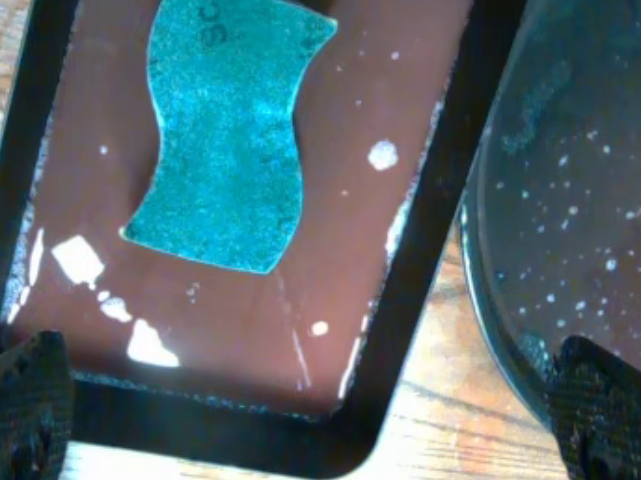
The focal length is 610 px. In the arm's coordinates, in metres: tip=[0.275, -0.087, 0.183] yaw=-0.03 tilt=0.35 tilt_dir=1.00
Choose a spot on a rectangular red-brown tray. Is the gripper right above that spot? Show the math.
Rectangular red-brown tray: pixel (448, 60)
Going straight down, the gripper lands at: (237, 172)
Offset right in the picture ≈ 0.102 m
Offset up in the picture ≈ 0.047 m
Picture right, in the arm's axes = (cos(yaw), sin(yaw)) = (cos(-0.03), sin(-0.03)) = (1.000, -0.030)
Picture up, in the arm's axes = (-sin(yaw), cos(yaw)) = (0.030, 1.000)
Move = offset right * picture right + offset up * picture up = 0.102 * (1.000, -0.030) + 0.047 * (0.030, 1.000) = (0.103, 0.044) m
Target = tip + move = (0.275, -0.087) + (0.103, 0.044) = (0.378, -0.043) m
Distance to move = sqrt(0.103^2 + 0.044^2) = 0.112 m
Lined up (within 0.02 m)? 0.112 >= 0.02, so no
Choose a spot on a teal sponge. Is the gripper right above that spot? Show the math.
Teal sponge: pixel (226, 125)
Going straight down, the gripper lands at: (237, 172)
Offset right in the picture ≈ -0.005 m
Offset up in the picture ≈ 0.020 m
Picture right, in the arm's axes = (cos(yaw), sin(yaw)) = (cos(-0.03), sin(-0.03)) = (1.000, -0.030)
Picture up, in the arm's axes = (-sin(yaw), cos(yaw)) = (0.030, 1.000)
Move = offset right * picture right + offset up * picture up = -0.005 * (1.000, -0.030) + 0.020 * (0.030, 1.000) = (-0.004, 0.020) m
Target = tip + move = (0.275, -0.087) + (-0.004, 0.020) = (0.271, -0.067) m
Distance to move = sqrt((-0.004)^2 + 0.020^2) = 0.02040 m
Lined up (within 0.02 m)? 0.02040 >= 0.02, so no
